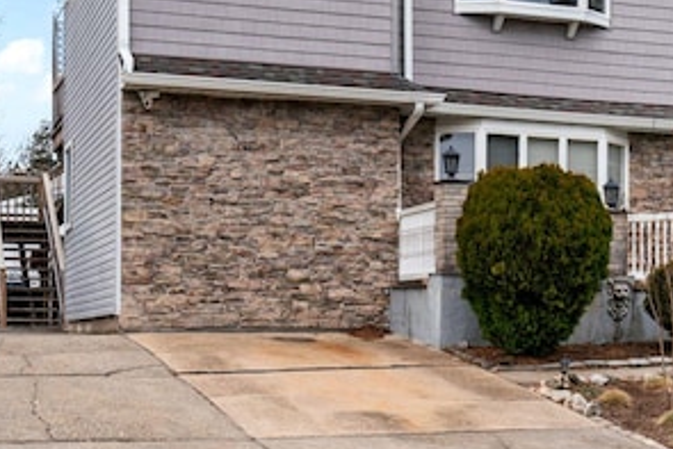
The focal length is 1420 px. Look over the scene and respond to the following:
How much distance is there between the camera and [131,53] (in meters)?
17.2

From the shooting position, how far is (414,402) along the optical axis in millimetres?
12893

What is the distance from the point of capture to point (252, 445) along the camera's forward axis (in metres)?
11.0

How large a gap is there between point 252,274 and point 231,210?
81cm

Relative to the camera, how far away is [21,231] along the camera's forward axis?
2396 cm

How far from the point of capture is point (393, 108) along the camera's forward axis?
59.3 feet

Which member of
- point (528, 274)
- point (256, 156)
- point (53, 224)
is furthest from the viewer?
point (53, 224)

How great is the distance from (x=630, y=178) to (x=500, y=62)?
251cm

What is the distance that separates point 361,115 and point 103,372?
5625mm

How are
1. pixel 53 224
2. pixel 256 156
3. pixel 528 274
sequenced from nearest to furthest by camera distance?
pixel 528 274, pixel 256 156, pixel 53 224

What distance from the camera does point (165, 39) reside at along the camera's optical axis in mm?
17480

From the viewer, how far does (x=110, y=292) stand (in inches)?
694

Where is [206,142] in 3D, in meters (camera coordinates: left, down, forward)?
(1.56, -0.99, 17.34)

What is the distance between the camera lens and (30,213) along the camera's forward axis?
2577 cm

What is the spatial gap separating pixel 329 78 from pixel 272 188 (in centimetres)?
152

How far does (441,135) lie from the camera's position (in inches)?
746

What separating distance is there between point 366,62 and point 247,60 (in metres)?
1.55

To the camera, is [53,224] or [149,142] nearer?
[149,142]

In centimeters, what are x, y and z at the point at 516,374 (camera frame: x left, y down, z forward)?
(-183, 153, 1449)

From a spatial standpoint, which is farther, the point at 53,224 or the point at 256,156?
the point at 53,224

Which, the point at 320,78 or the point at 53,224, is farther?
the point at 53,224

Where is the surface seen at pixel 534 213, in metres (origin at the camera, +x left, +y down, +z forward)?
(-2.09, -0.12, 14.99)

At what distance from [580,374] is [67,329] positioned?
29.5 feet
